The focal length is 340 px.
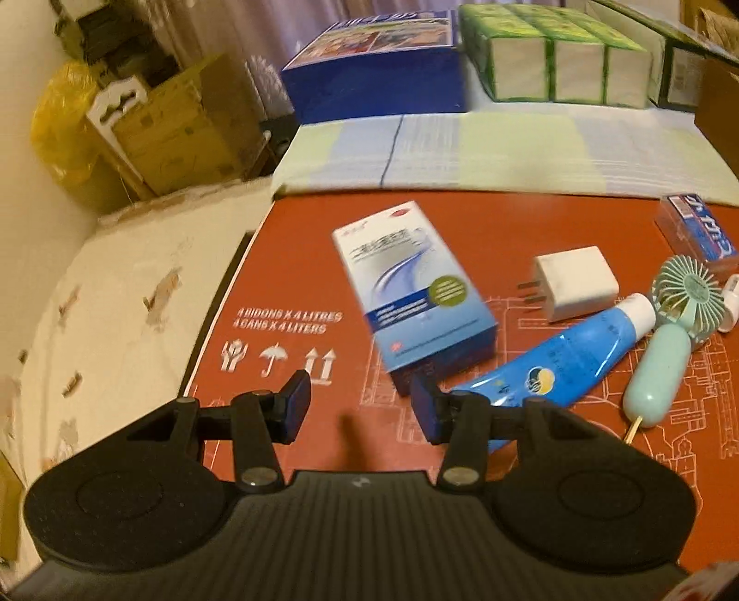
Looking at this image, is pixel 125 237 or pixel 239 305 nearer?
pixel 239 305

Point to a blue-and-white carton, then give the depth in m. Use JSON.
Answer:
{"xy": [412, 296], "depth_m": 0.198}

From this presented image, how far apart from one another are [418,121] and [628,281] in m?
0.295

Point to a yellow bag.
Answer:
(65, 133)

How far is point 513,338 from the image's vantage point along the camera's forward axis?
206mm

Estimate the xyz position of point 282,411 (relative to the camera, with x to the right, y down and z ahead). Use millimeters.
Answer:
(-25, 37, 103)

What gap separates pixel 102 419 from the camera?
1.925 feet

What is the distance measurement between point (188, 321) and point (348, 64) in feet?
1.910

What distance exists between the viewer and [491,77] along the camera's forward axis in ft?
1.142

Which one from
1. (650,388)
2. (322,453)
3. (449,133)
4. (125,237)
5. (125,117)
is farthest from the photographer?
(125,237)

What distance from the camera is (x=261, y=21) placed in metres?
1.109

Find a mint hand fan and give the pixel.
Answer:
(669, 333)

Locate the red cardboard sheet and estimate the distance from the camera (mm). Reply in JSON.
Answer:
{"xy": [286, 259], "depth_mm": 299}

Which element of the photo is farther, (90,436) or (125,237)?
(125,237)

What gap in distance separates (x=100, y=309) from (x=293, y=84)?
2.840ft

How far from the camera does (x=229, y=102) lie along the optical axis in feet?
3.096

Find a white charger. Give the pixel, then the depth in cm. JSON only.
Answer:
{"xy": [574, 282], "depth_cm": 18.8}

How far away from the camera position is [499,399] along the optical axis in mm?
181

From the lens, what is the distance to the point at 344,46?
36.7 cm

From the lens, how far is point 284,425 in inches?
3.94

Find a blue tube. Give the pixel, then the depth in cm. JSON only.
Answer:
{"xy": [555, 361], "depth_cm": 17.9}

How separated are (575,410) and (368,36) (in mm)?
488

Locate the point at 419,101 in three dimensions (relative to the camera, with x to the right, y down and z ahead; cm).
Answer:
(7.1, -23.6, 37.3)
